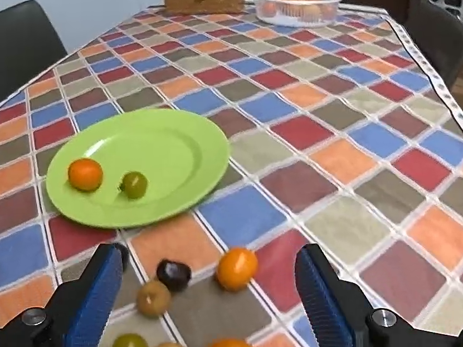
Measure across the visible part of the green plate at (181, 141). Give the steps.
Physical span: about 21.6 cm
Opposite edges: (49, 198), (227, 138)
Apparent span = sqrt((227 - 49)^2 + (198 - 138)^2) = 188 px
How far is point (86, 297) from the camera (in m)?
0.088
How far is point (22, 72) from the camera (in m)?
1.089
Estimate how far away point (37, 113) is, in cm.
56.5
